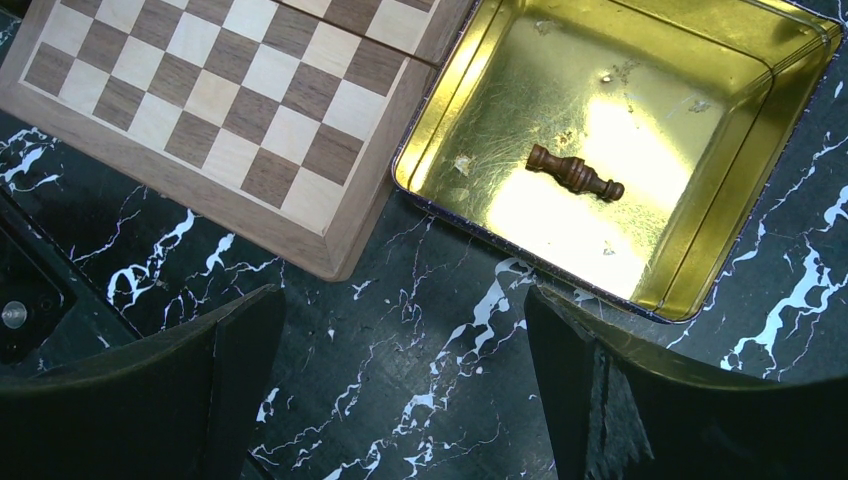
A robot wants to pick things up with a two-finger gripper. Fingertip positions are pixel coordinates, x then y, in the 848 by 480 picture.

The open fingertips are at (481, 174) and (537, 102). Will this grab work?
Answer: No

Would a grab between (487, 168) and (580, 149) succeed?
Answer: No

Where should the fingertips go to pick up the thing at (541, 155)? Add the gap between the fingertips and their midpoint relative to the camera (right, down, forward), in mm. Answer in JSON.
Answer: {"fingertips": [[557, 203], [588, 148]], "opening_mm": 38, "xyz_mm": [89, -42, 261]}

